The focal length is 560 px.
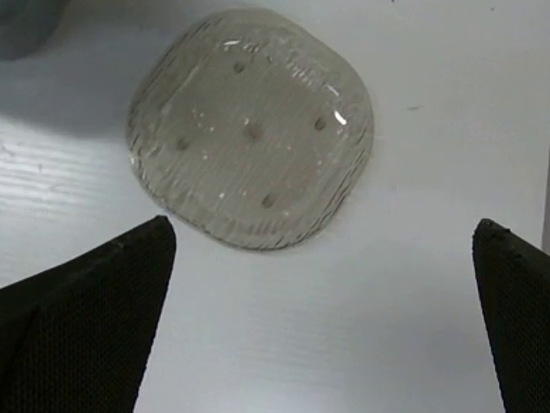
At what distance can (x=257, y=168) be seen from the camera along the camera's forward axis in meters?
0.361

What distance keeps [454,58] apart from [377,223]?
0.438 feet

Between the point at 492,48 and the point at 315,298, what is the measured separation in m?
0.222

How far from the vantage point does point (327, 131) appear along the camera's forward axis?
1.206 feet

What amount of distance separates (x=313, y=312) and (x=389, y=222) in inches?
3.07

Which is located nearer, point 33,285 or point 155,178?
point 33,285

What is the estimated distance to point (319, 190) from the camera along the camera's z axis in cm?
36.5

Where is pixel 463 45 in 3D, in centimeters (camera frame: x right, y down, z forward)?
(13.7, -11.7, 38.3)

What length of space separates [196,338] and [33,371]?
270mm

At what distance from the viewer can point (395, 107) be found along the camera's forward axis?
0.374m

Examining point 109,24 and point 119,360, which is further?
point 109,24

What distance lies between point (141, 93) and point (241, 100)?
0.203ft

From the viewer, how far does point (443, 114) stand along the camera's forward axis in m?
0.379

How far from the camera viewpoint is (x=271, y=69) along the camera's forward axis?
36.4 centimetres

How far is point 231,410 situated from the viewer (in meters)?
0.356

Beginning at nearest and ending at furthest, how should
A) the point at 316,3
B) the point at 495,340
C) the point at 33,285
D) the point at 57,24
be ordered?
the point at 33,285
the point at 495,340
the point at 57,24
the point at 316,3

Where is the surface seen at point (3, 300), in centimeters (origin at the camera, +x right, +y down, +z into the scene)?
(-4.4, 1.5, 9.7)

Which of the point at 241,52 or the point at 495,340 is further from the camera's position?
the point at 241,52

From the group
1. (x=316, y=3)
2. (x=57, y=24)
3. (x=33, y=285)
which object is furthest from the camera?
(x=316, y=3)

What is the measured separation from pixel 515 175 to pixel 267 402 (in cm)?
23.0

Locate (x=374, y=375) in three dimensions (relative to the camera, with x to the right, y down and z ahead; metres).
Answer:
(0.066, 0.111, 0.367)

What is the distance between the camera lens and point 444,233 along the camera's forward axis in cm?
37.6

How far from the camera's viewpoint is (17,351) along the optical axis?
0.086 m
